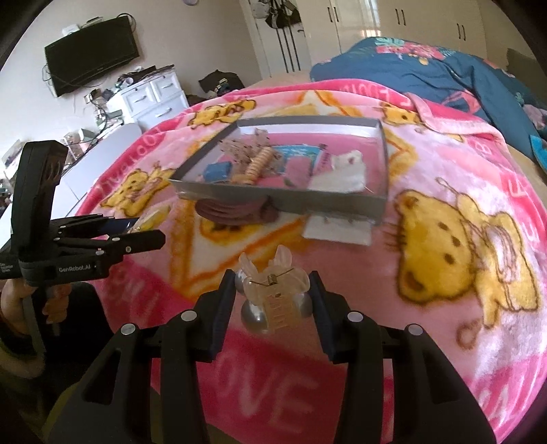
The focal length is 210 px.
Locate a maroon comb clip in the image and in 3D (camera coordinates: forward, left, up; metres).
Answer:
[236,210], at (0.248, 0.043, 0.017)

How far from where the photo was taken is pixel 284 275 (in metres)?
0.100

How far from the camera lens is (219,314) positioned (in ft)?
0.259

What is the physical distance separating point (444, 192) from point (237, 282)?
0.273 metres

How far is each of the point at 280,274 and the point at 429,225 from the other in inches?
7.30

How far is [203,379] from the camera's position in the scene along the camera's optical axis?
13.2 centimetres

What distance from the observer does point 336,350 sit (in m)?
0.060

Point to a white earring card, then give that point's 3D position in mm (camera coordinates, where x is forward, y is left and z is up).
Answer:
(336, 232), at (191, -61, -8)

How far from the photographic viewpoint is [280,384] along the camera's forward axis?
0.120m

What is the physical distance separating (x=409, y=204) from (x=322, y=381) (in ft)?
0.685

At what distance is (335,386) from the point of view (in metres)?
0.109

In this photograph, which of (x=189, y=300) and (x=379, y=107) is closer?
(x=189, y=300)

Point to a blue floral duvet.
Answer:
(444, 68)

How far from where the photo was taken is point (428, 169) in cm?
24.0

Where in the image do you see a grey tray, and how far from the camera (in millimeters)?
(342, 203), 202 millimeters

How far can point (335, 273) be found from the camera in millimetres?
173

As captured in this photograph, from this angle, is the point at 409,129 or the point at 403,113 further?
the point at 403,113

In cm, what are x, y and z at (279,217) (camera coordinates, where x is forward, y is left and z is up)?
(23.8, -0.8, 0.8)

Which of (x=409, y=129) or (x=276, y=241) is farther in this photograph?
(x=409, y=129)

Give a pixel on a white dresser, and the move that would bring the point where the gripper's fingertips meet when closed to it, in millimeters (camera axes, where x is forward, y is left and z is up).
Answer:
(150, 99), offset (993, 873, 936)

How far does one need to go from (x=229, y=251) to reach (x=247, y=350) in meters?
0.104

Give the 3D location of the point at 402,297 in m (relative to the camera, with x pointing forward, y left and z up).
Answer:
(0.140, -0.106, -0.060)
